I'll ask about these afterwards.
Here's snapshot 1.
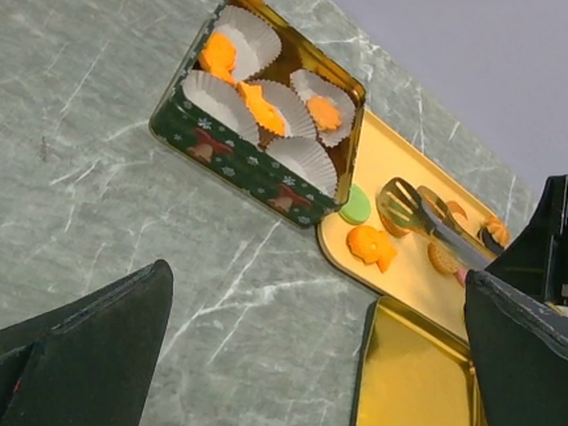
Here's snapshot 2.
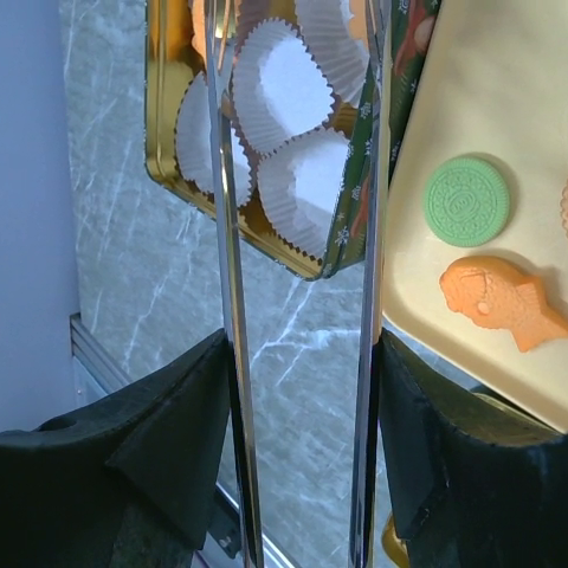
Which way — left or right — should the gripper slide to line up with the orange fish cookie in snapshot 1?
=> right
